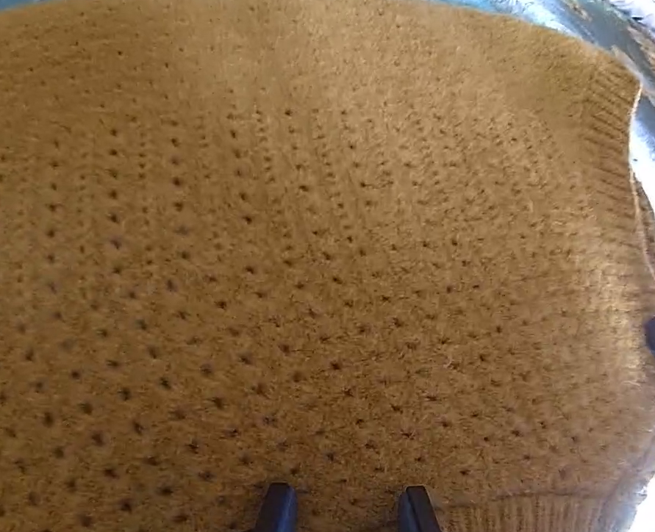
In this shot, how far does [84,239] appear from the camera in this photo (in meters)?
0.115

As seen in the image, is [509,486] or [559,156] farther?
[559,156]

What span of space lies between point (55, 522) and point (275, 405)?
0.066 metres

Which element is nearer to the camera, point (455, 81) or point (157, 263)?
point (157, 263)

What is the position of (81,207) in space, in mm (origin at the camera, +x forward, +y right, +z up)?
(118, -71, 21)

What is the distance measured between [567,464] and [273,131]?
0.492 feet

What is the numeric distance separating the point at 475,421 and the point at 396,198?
0.249 feet

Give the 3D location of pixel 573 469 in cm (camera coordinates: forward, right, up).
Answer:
(12.9, 8.6, -6.7)

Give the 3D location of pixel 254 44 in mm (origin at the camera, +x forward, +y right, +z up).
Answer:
(163, -28, 89)

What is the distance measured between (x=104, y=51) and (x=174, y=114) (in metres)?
0.048

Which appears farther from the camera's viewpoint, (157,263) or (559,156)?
(559,156)

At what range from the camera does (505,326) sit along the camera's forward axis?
141mm

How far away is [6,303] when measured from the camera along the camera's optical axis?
10.1cm

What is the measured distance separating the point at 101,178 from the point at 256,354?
0.237 feet

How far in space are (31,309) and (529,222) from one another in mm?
169

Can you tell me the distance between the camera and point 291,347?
119 mm

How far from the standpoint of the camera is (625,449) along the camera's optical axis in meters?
0.138

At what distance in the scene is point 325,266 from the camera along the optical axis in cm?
13.2

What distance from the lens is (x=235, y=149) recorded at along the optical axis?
0.140 metres

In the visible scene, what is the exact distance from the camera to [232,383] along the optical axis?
11.1 cm

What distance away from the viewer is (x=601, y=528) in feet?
0.405
